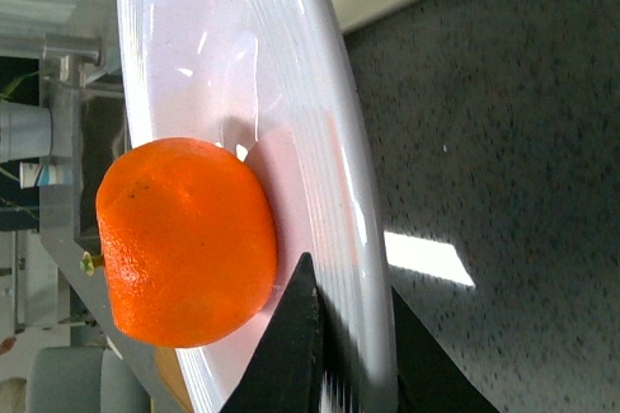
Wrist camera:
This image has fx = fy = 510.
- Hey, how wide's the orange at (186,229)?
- 5.1 cm
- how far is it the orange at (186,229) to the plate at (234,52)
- 6.2 cm
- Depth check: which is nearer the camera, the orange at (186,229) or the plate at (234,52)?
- The orange
